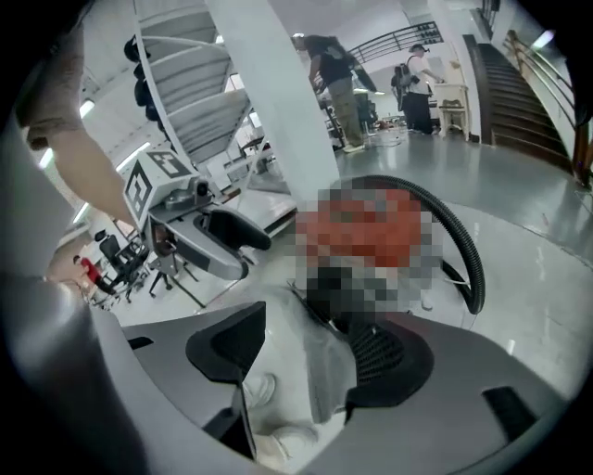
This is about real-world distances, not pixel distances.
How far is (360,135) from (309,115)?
1329 mm

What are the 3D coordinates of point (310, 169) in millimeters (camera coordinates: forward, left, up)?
(678, -47, 346)

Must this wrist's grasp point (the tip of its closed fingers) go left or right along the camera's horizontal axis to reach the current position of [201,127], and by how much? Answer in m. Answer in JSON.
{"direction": "left", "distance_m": 0.740}

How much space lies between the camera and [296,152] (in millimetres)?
603

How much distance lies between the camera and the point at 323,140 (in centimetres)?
64.4

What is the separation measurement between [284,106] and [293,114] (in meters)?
0.053

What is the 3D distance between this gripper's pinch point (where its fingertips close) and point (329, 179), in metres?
0.781

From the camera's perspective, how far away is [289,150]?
1.979 feet

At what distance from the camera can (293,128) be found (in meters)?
0.542

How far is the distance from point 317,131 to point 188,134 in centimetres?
96.7

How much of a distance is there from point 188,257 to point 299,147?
2.160 ft

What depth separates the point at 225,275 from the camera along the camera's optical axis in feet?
0.426

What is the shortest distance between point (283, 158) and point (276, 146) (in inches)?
2.94

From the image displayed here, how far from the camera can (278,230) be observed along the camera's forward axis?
0.970m

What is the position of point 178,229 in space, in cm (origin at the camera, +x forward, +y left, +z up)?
(12.1, 13.2, 0.7)

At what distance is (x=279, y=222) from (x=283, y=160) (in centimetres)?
45.2

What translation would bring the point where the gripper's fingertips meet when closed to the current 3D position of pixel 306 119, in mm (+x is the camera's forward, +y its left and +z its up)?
(443, -29, 610)

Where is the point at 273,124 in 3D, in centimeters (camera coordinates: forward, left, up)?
(55.0, 13.1, 52.7)

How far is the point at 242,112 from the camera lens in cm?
87.0

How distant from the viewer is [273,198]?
1298 mm

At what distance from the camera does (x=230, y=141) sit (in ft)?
5.178

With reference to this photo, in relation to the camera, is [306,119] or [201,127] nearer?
[306,119]

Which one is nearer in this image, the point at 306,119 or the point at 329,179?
the point at 306,119
